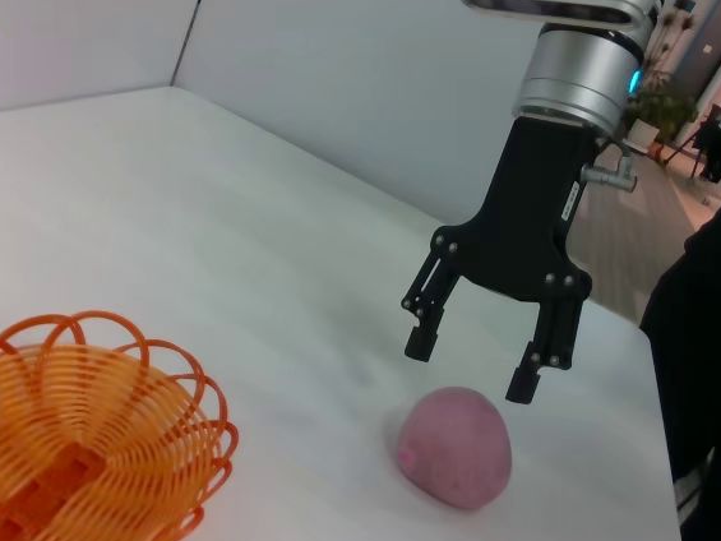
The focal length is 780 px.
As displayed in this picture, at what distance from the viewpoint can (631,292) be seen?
3267 mm

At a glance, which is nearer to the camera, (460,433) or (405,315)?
(460,433)

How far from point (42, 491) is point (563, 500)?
31.2 centimetres

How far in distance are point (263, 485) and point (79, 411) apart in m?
0.097

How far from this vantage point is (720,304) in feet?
3.187

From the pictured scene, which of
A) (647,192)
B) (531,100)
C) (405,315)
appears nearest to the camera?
(531,100)

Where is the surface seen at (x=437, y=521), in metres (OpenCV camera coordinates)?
(0.041, 0.135, 0.421)

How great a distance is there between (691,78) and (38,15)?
596.2 cm

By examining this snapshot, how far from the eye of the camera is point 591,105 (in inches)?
15.14

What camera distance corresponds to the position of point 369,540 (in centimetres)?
38.7

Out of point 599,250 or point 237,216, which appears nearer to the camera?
point 237,216

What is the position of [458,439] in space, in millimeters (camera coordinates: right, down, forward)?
(53, 91, 419)

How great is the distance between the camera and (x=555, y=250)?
397 millimetres

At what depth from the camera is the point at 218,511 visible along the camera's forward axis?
1.189 feet

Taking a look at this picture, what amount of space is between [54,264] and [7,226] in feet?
0.146

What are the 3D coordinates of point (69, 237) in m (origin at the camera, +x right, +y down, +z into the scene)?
(-0.192, -0.022, 0.513)

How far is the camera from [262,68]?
2.842 ft

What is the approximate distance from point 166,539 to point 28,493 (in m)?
0.060

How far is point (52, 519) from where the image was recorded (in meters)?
0.308

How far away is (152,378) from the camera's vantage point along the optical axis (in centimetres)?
37.0

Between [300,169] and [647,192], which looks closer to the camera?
[300,169]

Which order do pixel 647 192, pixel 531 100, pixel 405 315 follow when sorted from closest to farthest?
pixel 531 100 < pixel 405 315 < pixel 647 192

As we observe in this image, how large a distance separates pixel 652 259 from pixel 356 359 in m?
3.621
